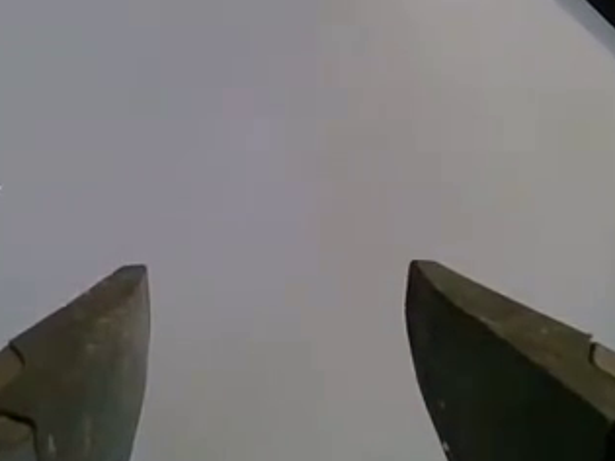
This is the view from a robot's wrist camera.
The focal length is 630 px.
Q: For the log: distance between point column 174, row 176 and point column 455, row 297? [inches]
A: That's roughly 6.7 inches.
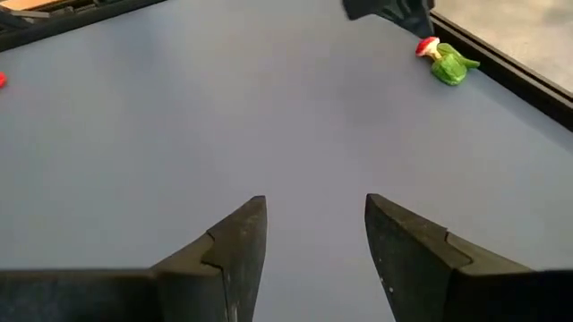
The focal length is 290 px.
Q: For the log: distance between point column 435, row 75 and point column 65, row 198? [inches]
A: That's roughly 16.4 inches.
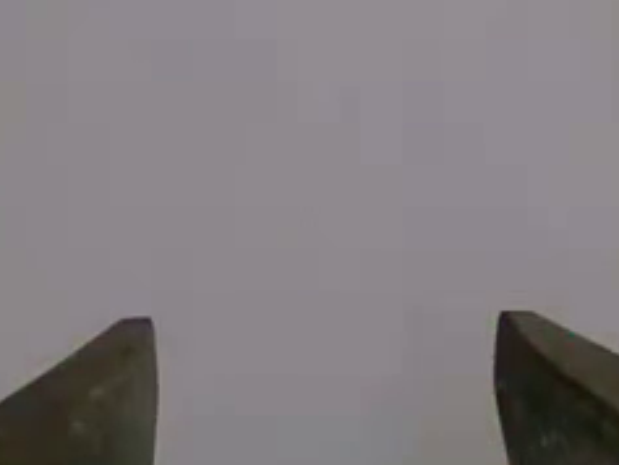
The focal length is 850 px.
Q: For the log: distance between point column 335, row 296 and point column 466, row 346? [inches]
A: That's roughly 1.9 inches.
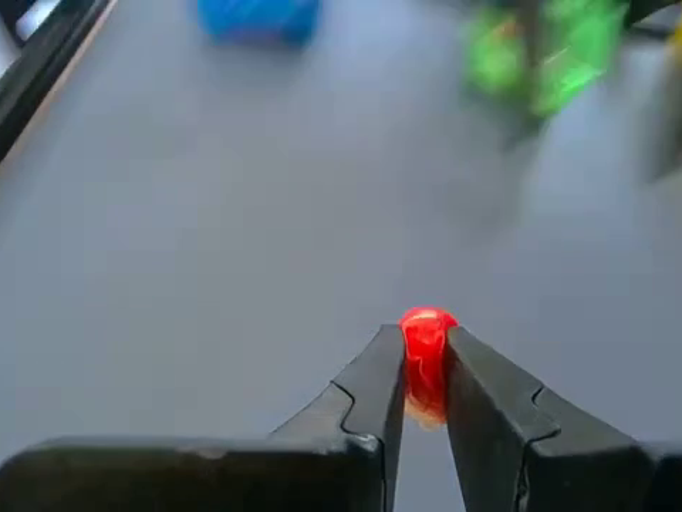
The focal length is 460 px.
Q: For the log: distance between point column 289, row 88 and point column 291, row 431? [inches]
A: That's roughly 14.5 inches.
